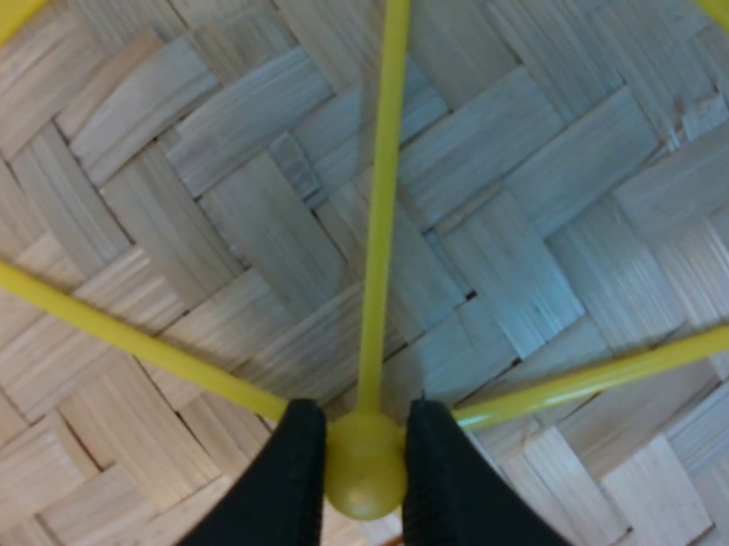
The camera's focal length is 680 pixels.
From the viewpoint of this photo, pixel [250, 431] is 13.0 centimetres away.
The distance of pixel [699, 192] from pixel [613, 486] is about 5.9 centimetres.
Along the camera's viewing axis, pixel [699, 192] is 13.4 centimetres out.
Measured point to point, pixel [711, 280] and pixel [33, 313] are 13.5 centimetres apart.
